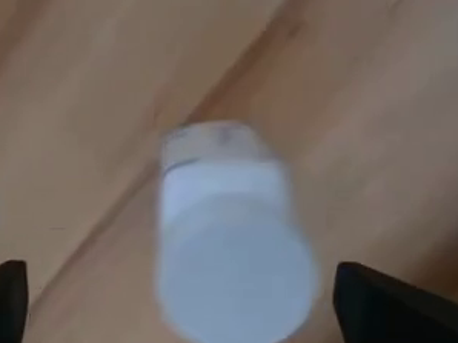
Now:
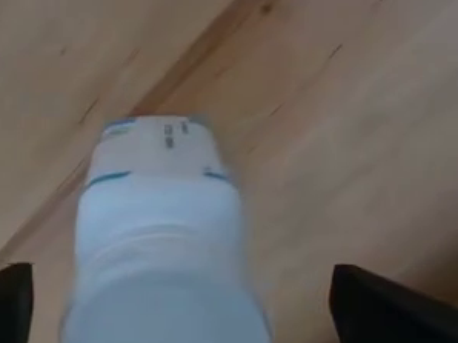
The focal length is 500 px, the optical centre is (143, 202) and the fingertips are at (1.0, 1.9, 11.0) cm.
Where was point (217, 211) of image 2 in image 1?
[267, 184]
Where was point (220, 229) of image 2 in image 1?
[271, 196]
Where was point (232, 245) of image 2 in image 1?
[281, 208]
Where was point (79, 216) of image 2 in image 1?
[160, 195]
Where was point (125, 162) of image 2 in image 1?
[192, 153]
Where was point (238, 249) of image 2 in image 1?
[285, 212]
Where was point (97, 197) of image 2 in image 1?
[176, 178]
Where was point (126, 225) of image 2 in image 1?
[200, 196]
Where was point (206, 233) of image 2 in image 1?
[260, 199]
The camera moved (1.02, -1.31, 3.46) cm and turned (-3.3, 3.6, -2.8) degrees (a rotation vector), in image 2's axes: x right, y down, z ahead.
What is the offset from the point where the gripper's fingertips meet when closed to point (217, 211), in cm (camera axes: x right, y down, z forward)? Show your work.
Match in image 1: (267, 184)
Lens distortion: small
Without the rotation = (267, 184) rotated by (3.3, -3.6, 2.8) degrees = (236, 161)
Disparity in y = 161 - 211 = -50 px
Pixels from centre = 161 - 202 = -41 px
Depth = (focal length * move down - pixels from centre * move ahead) / disparity = (500 * (-1.31) - (-41) * 3.46) / (-50) = (-655 - (-141.86)) / (-50) = -513.14 / (-50) = 10.3 cm
Right of the camera = (x - centre x) * depth / focal length = (217 - 143) * 10.3 / 500 = 1.5 cm
Down from the camera = (y - centre y) * depth / focal length = (211 - 202) * 10.3 / 500 = 0.2 cm
Offset = (right, down, depth) - fingertips = (1.5, 0.2, 10.3) - (1.0, 1.9, 11.0) = (0.5, -1.7, -0.7) cm
Would closing now pinch that exact spot? no
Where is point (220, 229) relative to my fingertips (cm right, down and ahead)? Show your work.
Match in image 1: (271, 196)
Lens distortion: small
Without the rotation = (271, 196) rotated by (3.3, -3.6, 2.8) degrees = (239, 173)
Disparity in y = 173 - 229 = -56 px
Pixels from centre = 173 - 202 = -29 px
Depth = (focal length * move down - pixels from centre * move ahead) / disparity = (500 * (-1.31) - (-29) * 3.46) / (-56) = (-655 - (-100.34)) / (-56) = -554.66 / (-56) = 9.9 cm
Right of the camera = (x - centre x) * depth / focal length = (220 - 143) * 9.9 / 500 = 1.5 cm
Down from the camera = (y - centre y) * depth / focal length = (229 - 202) * 9.9 / 500 = 0.5 cm
Offset = (right, down, depth) - fingertips = (1.5, 0.5, 9.9) - (1.0, 1.9, 11.0) = (0.5, -1.4, -1.1) cm
Would closing now pinch that exact spot? maybe
